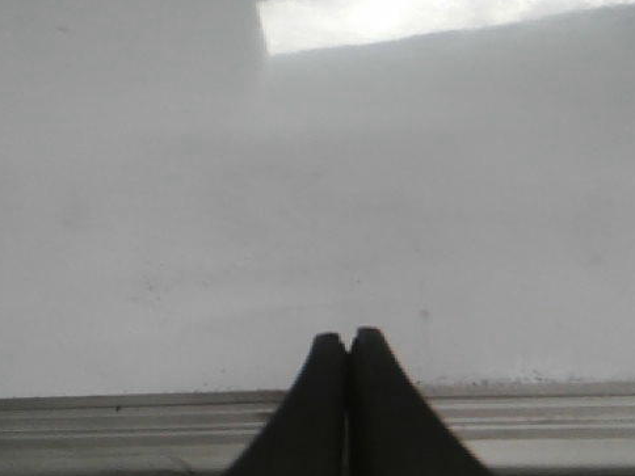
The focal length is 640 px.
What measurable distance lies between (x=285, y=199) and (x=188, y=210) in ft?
0.083

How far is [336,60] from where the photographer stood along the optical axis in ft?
0.538

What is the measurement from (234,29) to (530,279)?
0.099 m

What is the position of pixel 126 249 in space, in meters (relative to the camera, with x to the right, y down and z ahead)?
(-0.049, 0.003, 0.168)

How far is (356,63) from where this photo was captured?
163 millimetres

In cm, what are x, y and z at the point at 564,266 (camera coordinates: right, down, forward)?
(5.9, 0.7, 15.1)

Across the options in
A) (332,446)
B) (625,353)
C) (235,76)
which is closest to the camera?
(332,446)

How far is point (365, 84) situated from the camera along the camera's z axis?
16.2 centimetres

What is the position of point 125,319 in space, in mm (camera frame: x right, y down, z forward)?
(-48, 20, 167)

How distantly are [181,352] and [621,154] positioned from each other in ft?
0.386

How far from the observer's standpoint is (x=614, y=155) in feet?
0.495

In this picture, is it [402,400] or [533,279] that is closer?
[402,400]

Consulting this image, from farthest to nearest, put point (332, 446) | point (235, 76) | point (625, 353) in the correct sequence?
point (235, 76) → point (625, 353) → point (332, 446)

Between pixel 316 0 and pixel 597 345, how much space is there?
4.35 inches

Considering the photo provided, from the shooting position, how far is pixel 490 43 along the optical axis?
15.8 centimetres

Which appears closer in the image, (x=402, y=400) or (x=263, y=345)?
(x=402, y=400)

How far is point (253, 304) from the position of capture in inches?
6.38

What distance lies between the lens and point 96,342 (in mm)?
168

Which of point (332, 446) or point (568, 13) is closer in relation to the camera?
point (332, 446)

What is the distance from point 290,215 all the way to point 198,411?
5.2 centimetres

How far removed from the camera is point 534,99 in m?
0.155

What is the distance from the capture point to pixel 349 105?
0.532 ft

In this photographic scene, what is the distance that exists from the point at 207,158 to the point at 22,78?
5.6 cm
